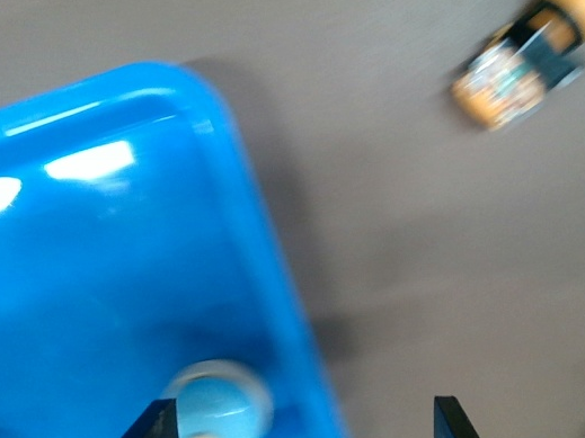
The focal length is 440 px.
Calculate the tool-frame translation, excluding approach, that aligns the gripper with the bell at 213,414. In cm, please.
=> left: 5.7 cm; down: 4.5 cm
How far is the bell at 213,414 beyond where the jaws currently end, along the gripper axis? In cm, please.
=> 7.9 cm
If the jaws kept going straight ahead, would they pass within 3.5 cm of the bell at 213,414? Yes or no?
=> no
